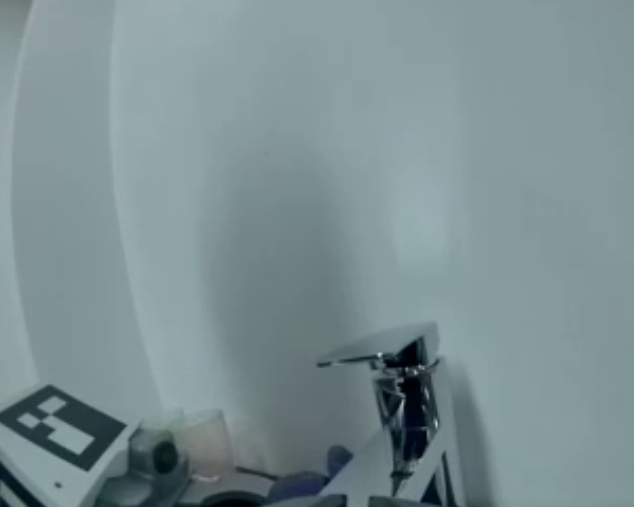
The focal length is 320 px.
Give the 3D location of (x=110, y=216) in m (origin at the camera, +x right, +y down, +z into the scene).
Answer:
(-0.396, -0.087, 0.592)

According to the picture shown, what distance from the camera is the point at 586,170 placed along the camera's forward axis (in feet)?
0.568

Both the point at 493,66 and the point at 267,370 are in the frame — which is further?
the point at 267,370

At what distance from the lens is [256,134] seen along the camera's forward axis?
364 millimetres

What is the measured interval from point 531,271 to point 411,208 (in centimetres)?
10.3

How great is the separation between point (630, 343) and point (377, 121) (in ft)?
0.837

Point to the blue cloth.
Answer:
(305, 489)

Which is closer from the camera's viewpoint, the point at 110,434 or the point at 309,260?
the point at 110,434

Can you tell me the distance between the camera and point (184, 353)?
18.45 inches

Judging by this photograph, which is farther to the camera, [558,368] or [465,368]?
[465,368]

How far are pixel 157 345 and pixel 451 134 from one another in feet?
1.765

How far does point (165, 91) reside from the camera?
19.65 inches

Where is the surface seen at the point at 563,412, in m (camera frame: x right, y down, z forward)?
(0.174, 0.103, 0.165)

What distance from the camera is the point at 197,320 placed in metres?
0.442

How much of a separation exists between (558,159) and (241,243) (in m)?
0.316

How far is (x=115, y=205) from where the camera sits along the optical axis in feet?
1.985

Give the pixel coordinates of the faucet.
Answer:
[400,391]

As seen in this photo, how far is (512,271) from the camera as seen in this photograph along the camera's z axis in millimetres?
201

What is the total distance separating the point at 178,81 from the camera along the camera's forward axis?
476 mm
